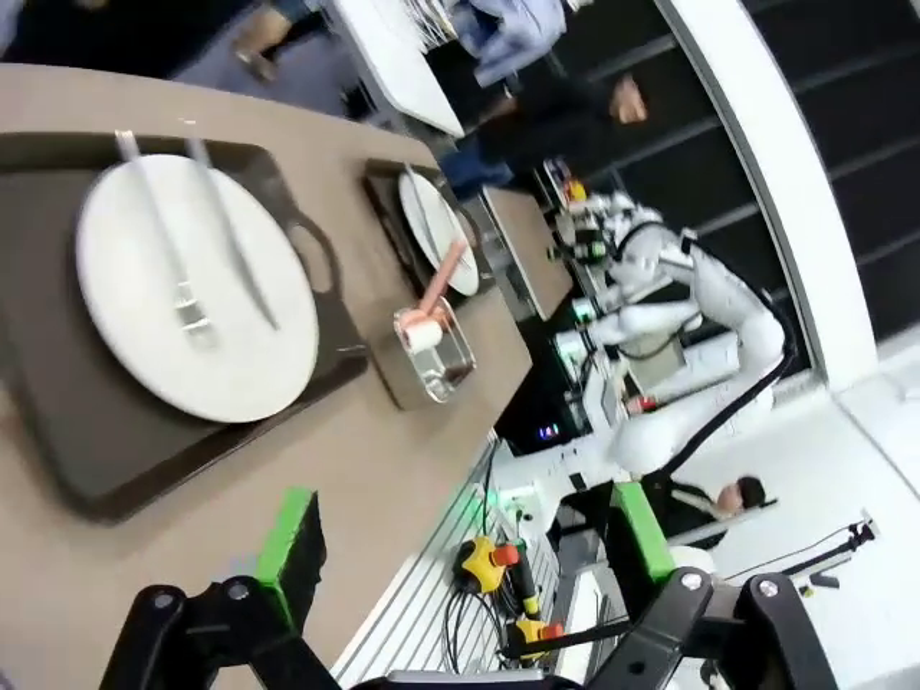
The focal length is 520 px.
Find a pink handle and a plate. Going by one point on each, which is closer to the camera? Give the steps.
Pink handle: at (439, 283), depth ≈ 66.6 cm
Plate: at (256, 370), depth ≈ 43.4 cm
Compare the depths: 43.4 < 66.6
Closer: plate
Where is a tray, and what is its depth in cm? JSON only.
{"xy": [117, 446], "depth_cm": 29.9}
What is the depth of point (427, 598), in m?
0.77
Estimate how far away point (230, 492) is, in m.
0.38
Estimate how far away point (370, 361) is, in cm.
63.0
